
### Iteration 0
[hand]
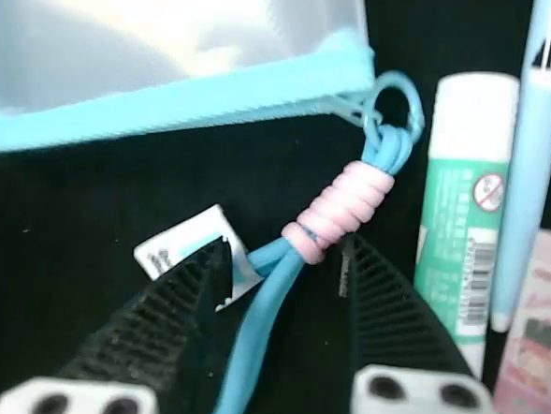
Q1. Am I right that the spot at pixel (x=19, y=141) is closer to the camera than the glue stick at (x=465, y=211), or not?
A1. no


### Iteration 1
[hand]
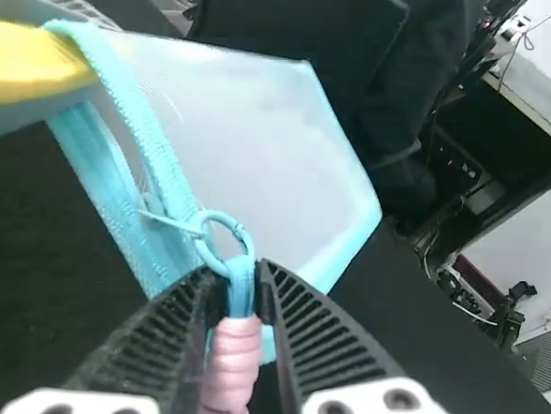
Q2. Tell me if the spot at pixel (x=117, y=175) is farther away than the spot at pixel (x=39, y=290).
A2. no

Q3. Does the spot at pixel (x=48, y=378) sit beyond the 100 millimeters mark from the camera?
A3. yes

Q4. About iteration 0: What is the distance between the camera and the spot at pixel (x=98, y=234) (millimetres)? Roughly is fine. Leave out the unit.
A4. 147

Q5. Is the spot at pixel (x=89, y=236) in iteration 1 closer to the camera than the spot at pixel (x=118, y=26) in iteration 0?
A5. no

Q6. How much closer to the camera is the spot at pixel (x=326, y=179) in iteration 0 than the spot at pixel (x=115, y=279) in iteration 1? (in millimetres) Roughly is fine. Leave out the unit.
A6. 184

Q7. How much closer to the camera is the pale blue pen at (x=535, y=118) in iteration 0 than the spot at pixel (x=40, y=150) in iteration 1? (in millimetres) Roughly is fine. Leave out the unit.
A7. 236

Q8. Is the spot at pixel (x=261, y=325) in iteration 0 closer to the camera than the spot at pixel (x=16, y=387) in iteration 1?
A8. yes

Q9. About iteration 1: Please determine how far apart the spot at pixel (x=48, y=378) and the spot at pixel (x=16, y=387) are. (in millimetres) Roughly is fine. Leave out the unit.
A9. 18

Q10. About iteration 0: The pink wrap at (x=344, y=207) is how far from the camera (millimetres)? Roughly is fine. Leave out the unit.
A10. 129

